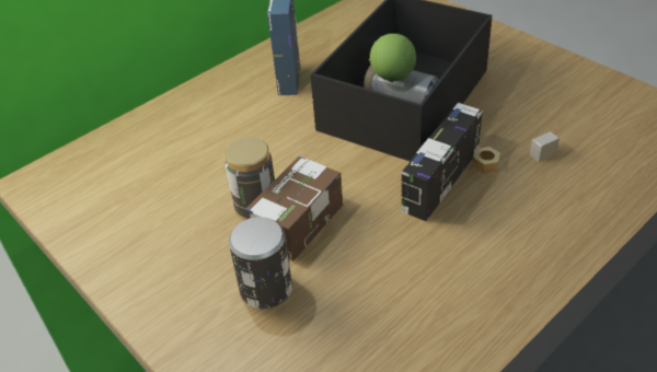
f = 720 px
How far off is the box near [440, 162] from the nut near [485, 155] in cm? Roughly is fine.
approx. 15 cm

Tell me how far into the scene point [390, 116] sits, measured from the camera. Measure in cm. Roughly is fine.
approx. 114 cm

depth from camera for point [562, 339]
Measure in cm. Roughly is fine.
approx. 63 cm

Does the gap between the lens and the box near [440, 162] exceed 60 cm? True or false?
true

How far is it from the block near [544, 147] over to point [563, 182] in cm? Roughly is fine.
approx. 6 cm

Estimate the camera's range to the block near [544, 147]. Measure in cm. Roughly is fine.
approx. 115 cm

I'm trying to figure out if point [292, 23] or point [243, 202] is closer to the camera. Which?
point [243, 202]

How much distance lies between point [626, 193] and point [243, 202], point to point in cm? Roughly is fine.
approx. 58 cm

